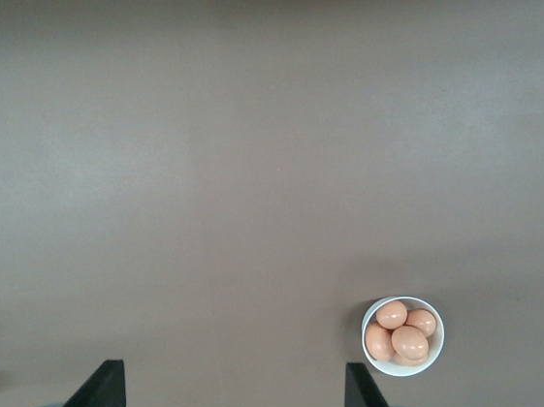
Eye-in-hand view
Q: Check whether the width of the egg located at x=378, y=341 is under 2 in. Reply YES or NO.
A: YES
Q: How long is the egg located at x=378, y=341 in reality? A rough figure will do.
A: 2 in
